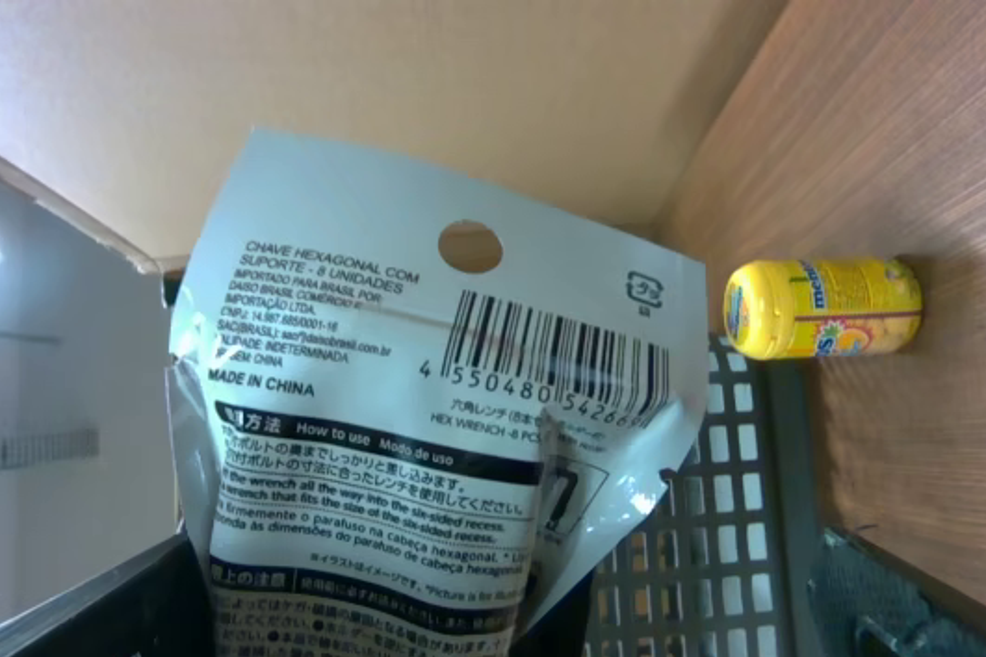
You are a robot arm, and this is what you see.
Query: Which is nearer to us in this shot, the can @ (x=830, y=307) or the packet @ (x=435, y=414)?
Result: The packet
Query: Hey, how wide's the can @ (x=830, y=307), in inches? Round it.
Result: 2 inches
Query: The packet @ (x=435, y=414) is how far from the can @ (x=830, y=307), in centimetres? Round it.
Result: 30 centimetres
